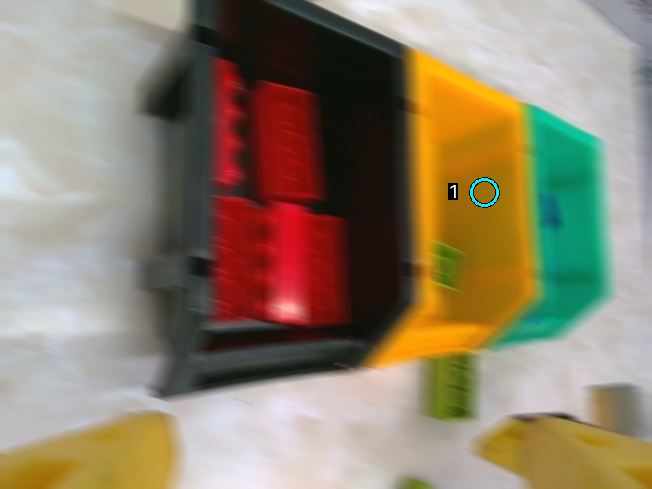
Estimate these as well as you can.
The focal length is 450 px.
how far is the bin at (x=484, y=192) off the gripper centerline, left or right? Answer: Right 101mm.
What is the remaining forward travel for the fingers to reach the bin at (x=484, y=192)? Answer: Approx. 259mm.
